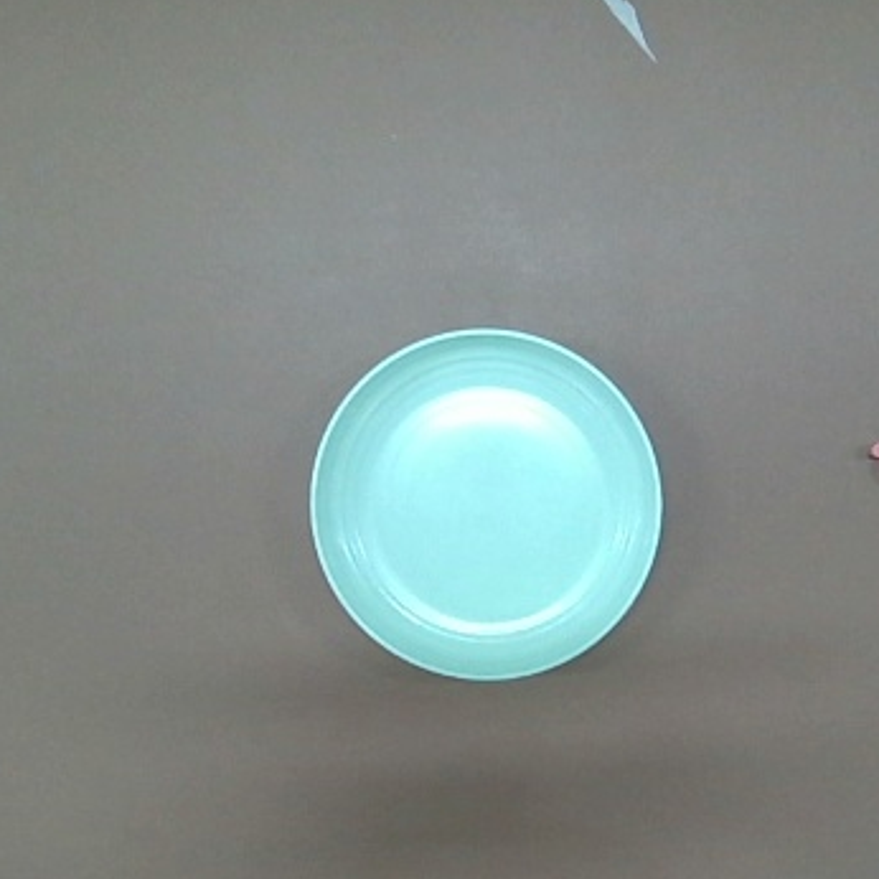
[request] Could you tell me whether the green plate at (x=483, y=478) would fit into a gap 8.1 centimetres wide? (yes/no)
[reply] no
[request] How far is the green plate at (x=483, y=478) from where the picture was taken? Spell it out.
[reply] fifty-seven centimetres
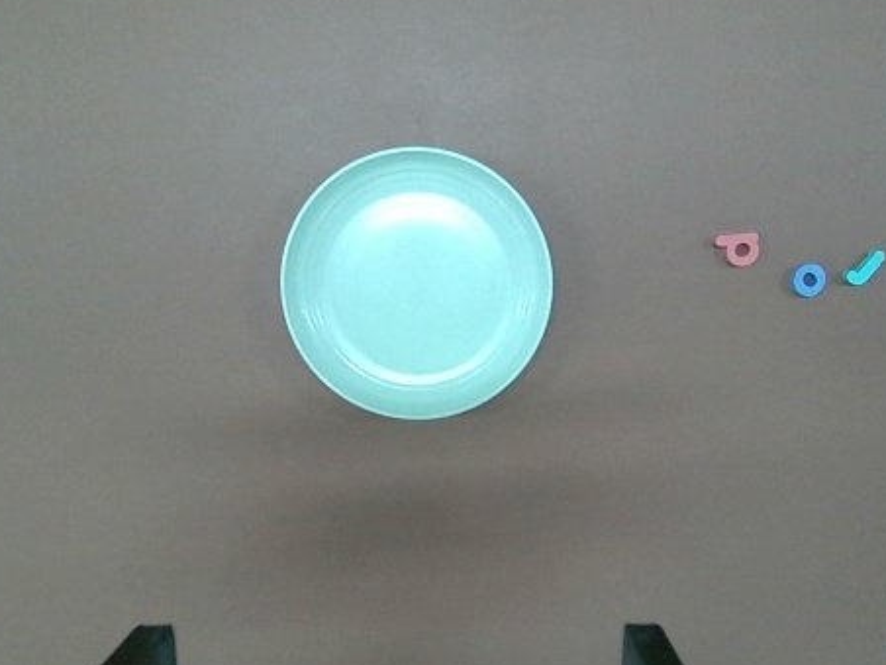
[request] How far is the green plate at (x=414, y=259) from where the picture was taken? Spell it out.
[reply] fifty-seven centimetres
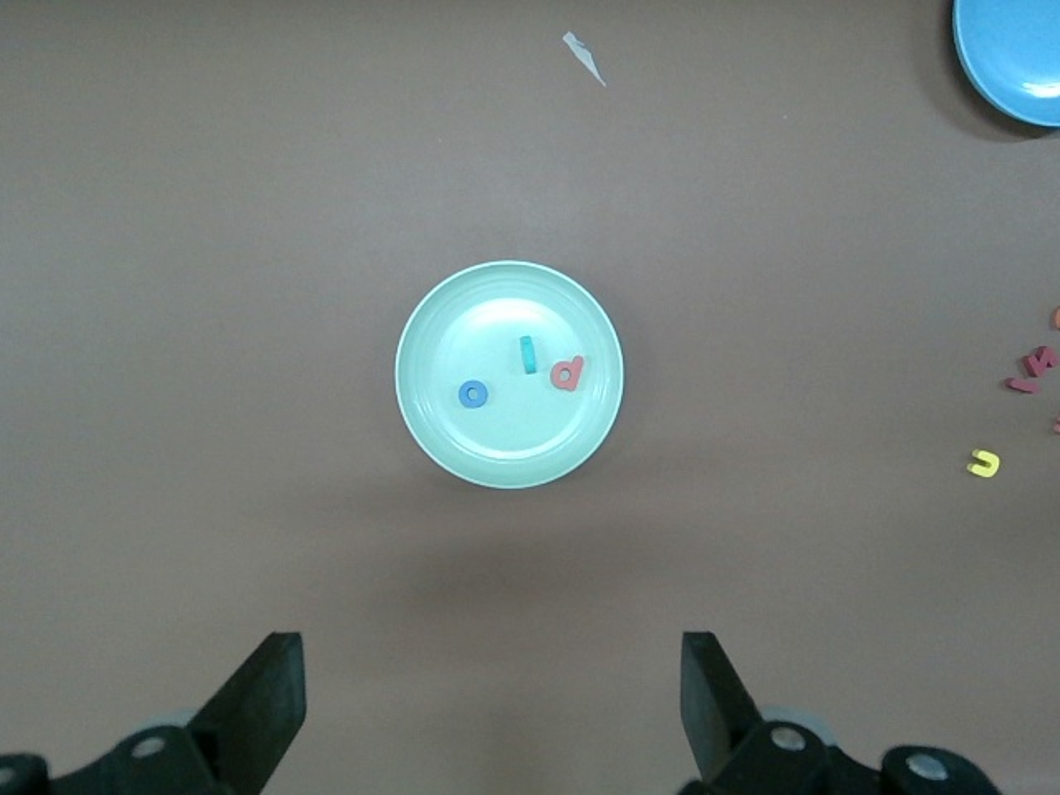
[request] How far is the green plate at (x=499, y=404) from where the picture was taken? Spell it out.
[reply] fifty-eight centimetres
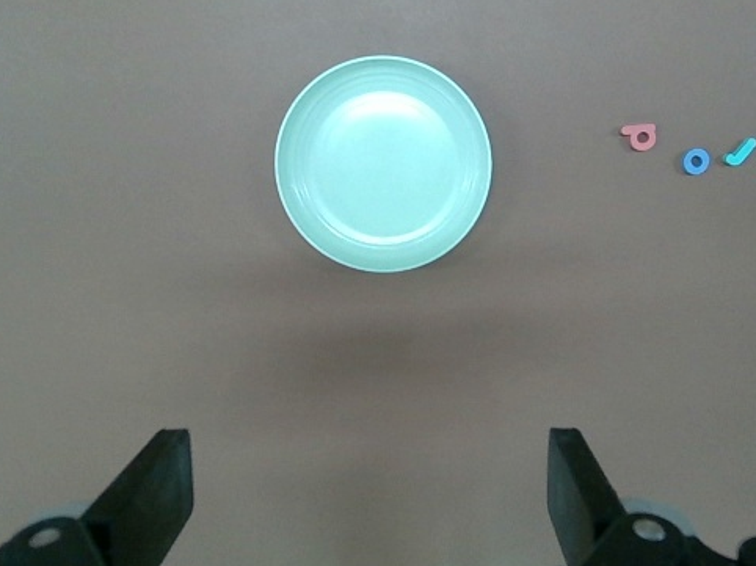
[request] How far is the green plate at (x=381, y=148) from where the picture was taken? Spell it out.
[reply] fifty-seven centimetres
